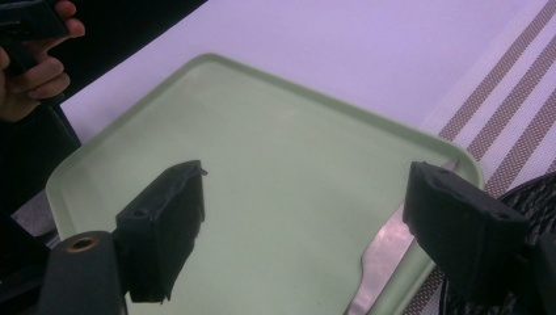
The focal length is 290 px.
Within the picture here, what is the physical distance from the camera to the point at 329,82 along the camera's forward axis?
30.2cm

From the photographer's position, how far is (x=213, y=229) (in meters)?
0.236

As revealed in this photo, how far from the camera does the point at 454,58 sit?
266 mm

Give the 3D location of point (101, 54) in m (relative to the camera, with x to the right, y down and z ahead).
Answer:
(-0.370, -0.217, 0.596)

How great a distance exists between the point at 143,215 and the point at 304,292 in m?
0.148

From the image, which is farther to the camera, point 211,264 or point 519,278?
point 211,264

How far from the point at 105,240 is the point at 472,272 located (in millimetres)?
85

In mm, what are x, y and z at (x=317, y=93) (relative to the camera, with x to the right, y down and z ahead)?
(40, -62, 280)

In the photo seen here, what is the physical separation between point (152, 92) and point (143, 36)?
0.323 meters

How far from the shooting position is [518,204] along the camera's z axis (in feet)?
0.518

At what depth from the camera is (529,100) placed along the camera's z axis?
0.216m

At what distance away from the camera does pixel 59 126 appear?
35.6 cm

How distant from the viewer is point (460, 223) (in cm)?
7.0

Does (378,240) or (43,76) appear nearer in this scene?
(378,240)

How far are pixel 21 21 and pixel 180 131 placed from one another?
0.157 meters

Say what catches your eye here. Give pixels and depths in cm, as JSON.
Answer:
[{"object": "tray", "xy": [217, 64], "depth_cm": 38.9}, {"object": "flat metal utensil", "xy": [386, 247], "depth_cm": 18.0}]

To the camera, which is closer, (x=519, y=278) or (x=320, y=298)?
(x=519, y=278)

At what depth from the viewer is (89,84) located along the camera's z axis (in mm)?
492
